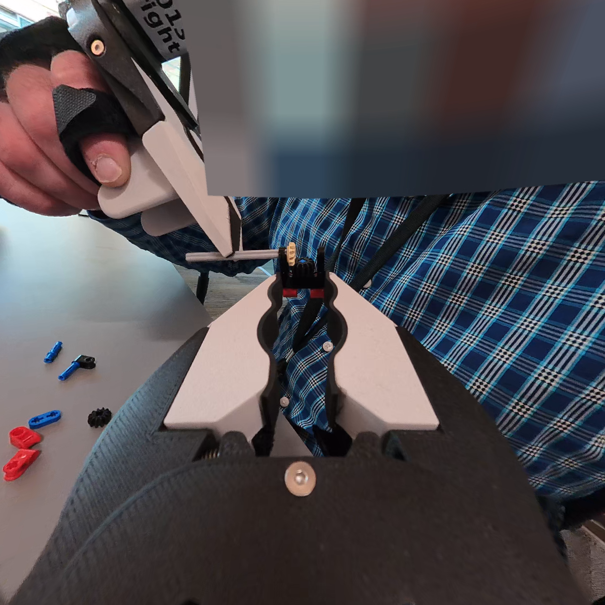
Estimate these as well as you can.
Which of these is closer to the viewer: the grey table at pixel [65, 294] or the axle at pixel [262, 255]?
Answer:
axle
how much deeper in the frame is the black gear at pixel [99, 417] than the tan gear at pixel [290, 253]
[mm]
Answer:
49
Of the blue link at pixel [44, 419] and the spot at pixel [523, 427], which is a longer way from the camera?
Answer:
blue link at pixel [44, 419]
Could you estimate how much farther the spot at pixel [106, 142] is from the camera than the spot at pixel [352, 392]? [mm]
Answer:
52
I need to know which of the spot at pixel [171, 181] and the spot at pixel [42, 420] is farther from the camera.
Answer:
spot at pixel [42, 420]
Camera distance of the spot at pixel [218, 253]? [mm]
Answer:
137
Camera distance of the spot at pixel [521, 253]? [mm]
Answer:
151
